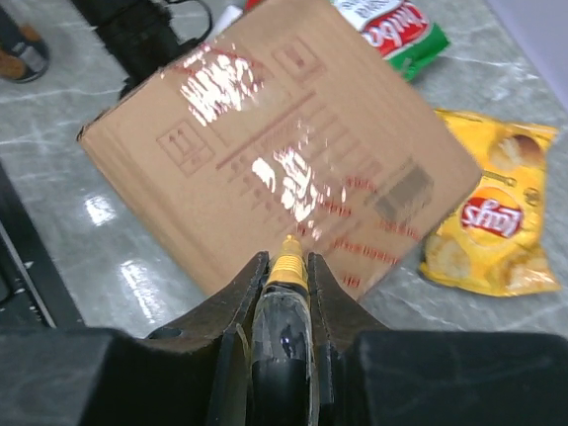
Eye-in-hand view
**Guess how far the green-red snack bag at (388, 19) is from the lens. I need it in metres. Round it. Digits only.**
0.46

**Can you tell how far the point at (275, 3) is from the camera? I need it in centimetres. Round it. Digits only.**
23

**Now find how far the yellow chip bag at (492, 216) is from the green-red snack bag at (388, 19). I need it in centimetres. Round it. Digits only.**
28

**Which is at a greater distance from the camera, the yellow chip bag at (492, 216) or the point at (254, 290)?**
yellow chip bag at (492, 216)

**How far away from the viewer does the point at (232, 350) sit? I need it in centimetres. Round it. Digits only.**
7

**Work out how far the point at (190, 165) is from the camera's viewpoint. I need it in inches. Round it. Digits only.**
8

